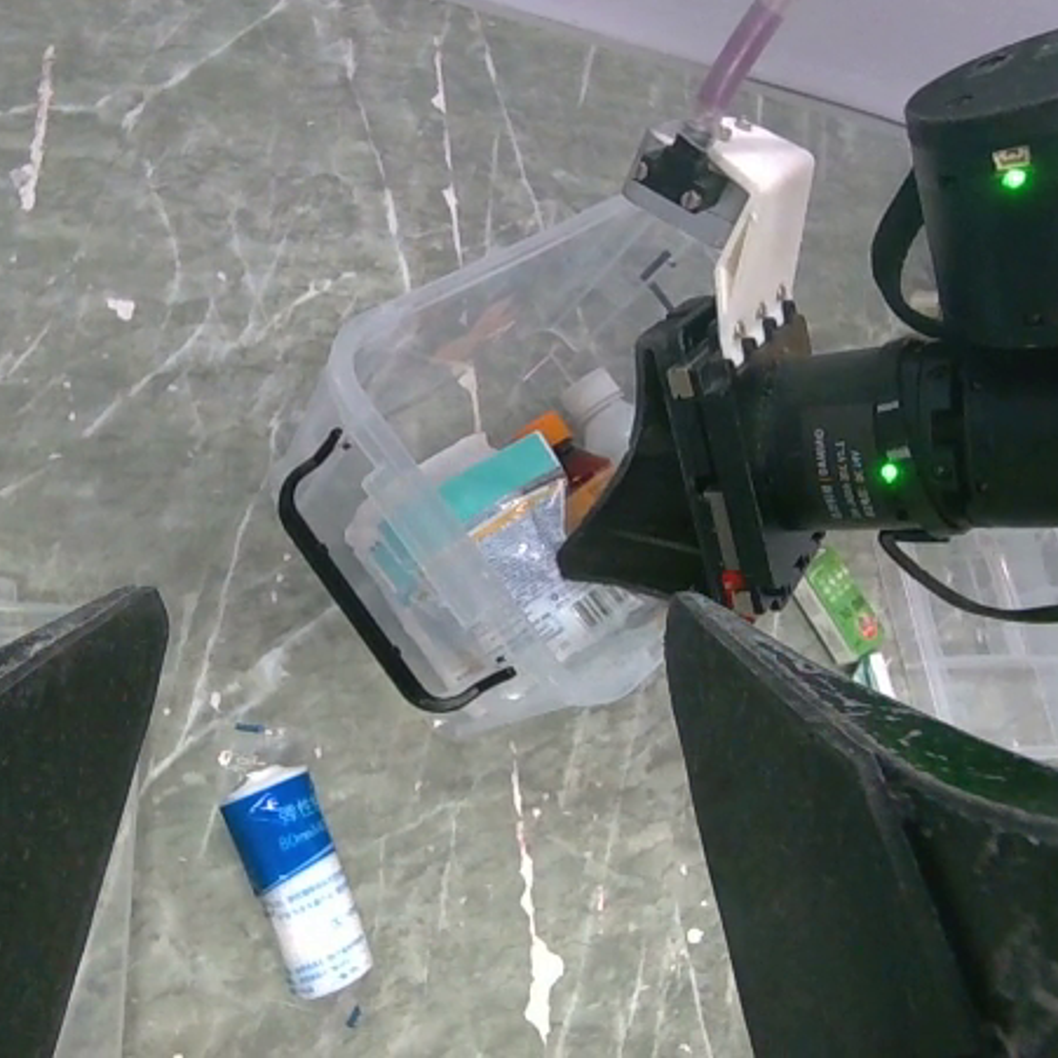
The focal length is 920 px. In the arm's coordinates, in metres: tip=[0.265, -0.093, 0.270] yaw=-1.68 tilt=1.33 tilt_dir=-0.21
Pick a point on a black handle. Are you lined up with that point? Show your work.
Black handle: at (317, 554)
Where the gripper would land, going straight down: (201, 802)
Gap right in the picture ≈ 0.021 m
Gap up in the picture ≈ 0.082 m
Picture right, in the arm's axes = (cos(yaw), sin(yaw)) = (cos(-1.68), sin(-1.68)) = (-0.109, -0.994)
Picture up, in the arm's axes = (-sin(yaw), cos(yaw)) = (0.994, -0.109)
Move = gap right × picture right + gap up × picture up = 0.021 × (-0.109, -0.994) + 0.082 × (0.994, -0.109) = (0.079, -0.030) m
Target = tip + move = (0.265, -0.093) + (0.079, -0.030) = (0.344, -0.123) m
Length of the move = √(0.079² + (-0.030)²) = 0.085 m
Lined up (within 0.02 m)? 0.085 ≥ 0.02, so no
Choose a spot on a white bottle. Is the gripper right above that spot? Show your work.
White bottle: at (594, 402)
Where the gripper would land, going straight down: (201, 802)
Gap right in the picture ≈ 0.168 m
Gap up in the picture ≈ 0.203 m
Picture right, in the arm's axes = (cos(yaw), sin(yaw)) = (cos(-1.68), sin(-1.68)) = (-0.109, -0.994)
Picture up, in the arm's axes = (-sin(yaw), cos(yaw)) = (0.994, -0.109)
Move = gap right × picture right + gap up × picture up = 0.168 × (-0.109, -0.994) + 0.203 × (0.994, -0.109) = (0.183, -0.189) m
Target = tip + move = (0.265, -0.093) + (0.183, -0.189) = (0.448, -0.282) m
Length of the move = √(0.183² + (-0.189)²) = 0.263 m
Lined up (within 0.02 m)? 0.263 ≥ 0.02, so no
